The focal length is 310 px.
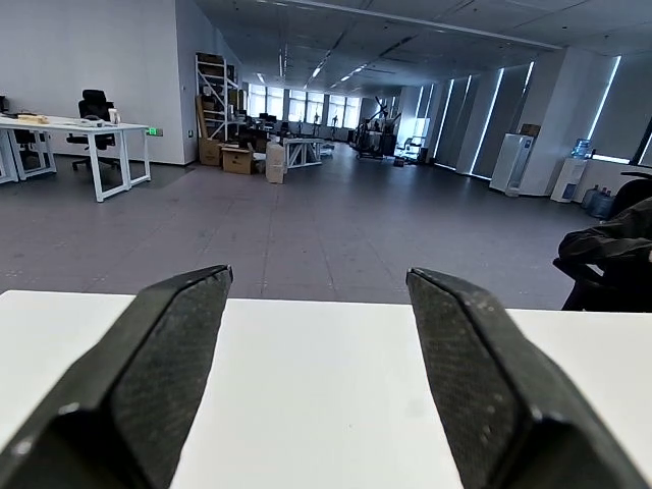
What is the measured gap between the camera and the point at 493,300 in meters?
0.07

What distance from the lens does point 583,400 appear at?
59 mm

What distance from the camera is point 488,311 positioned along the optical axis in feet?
0.22

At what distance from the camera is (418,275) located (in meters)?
0.09

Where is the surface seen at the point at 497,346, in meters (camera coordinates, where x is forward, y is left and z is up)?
(0.060, -0.033, -0.017)

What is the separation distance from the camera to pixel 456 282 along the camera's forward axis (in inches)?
3.04

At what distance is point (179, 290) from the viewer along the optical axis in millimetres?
71

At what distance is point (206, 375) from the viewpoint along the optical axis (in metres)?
0.08

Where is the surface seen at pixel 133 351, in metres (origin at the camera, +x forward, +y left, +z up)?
(0.057, 0.035, -0.017)

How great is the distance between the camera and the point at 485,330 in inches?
2.45

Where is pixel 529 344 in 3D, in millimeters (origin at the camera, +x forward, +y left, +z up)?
(62, -41, -17)

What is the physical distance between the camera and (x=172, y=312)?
0.07 meters
